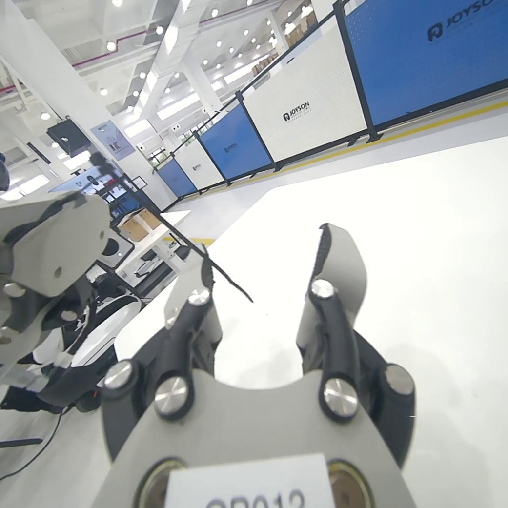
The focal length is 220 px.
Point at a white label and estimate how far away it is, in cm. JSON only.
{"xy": [245, 482], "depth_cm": 4.4}
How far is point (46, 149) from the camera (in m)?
4.14
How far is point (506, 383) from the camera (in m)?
0.14
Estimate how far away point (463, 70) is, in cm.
151.3
